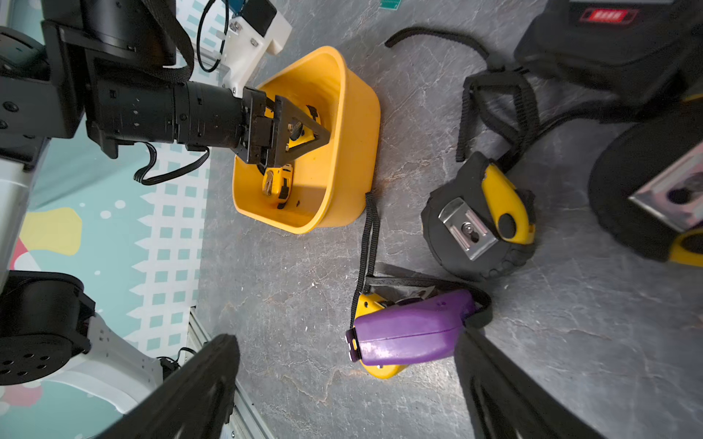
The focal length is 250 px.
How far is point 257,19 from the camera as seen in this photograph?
0.809 ft

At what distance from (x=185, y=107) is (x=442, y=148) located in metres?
0.234

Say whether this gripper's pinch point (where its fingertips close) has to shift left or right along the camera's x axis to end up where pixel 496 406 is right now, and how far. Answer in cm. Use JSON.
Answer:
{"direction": "right", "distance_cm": 4.8}

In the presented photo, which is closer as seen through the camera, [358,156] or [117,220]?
[358,156]

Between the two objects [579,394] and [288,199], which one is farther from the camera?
[288,199]

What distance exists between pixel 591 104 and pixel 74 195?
936 mm

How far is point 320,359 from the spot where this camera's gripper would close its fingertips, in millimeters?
228

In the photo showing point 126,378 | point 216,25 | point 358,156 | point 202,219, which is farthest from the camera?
point 202,219

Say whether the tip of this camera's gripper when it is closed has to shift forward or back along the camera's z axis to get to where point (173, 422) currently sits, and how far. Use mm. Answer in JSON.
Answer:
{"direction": "back", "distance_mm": 31}

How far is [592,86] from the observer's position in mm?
122

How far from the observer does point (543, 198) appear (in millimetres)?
152

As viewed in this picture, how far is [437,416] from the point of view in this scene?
0.186m

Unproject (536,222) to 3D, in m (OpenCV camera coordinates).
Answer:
(0.118, 0.005, 0.153)

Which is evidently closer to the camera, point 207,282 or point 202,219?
point 207,282

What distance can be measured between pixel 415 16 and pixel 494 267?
225 millimetres

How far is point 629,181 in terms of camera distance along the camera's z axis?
0.343 ft

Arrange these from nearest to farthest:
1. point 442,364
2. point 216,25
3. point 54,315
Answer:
point 442,364
point 54,315
point 216,25

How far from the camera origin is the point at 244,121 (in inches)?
10.25

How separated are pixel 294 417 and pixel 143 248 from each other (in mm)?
652

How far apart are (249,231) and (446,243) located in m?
0.414

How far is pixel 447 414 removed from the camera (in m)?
0.181

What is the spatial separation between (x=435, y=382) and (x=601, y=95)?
0.670ft

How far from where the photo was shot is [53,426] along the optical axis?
1.935 ft

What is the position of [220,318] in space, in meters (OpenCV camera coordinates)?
(-0.290, 0.227, 0.566)

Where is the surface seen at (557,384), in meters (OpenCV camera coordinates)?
(0.120, 0.091, 0.139)

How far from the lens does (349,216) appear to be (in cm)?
24.6

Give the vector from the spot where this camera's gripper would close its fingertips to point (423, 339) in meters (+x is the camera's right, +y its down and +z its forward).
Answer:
(0.043, 0.017, 0.045)
